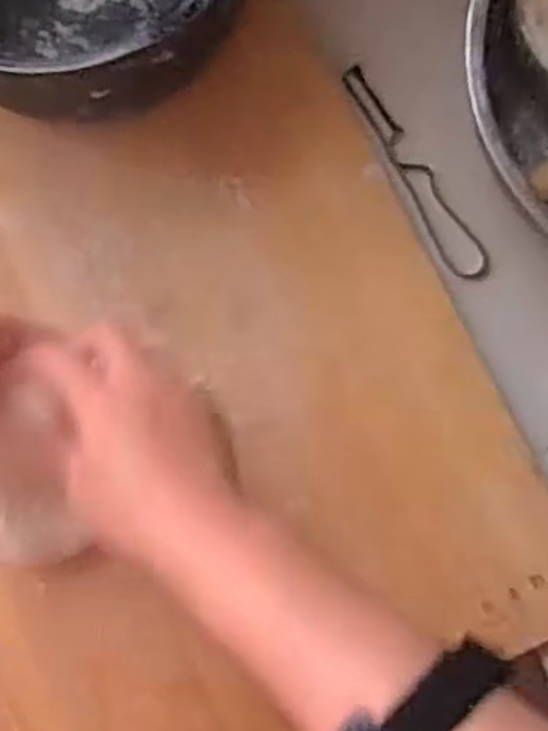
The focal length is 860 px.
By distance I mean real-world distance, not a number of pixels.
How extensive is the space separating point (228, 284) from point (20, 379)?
0.517 ft

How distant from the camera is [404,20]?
1.845ft

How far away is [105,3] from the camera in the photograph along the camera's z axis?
1.804ft

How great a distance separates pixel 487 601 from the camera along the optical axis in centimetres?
54.3

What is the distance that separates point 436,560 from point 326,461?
3.47 inches

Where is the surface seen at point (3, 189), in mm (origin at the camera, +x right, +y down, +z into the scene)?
(-176, -115, 540)

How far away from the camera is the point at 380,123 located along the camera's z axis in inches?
22.59

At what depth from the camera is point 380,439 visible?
551 mm

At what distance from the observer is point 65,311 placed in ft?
1.77

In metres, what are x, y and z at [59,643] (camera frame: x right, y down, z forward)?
(-0.137, 0.175, 0.538)

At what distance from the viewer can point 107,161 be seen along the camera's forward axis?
1.782ft

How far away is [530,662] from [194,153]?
1.270ft

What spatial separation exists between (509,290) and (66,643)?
36.0 centimetres

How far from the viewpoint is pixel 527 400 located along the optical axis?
579mm

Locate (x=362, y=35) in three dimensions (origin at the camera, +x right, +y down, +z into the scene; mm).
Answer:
(56, -216, 565)

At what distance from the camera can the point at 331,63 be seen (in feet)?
1.84

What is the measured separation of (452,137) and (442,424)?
0.608 feet
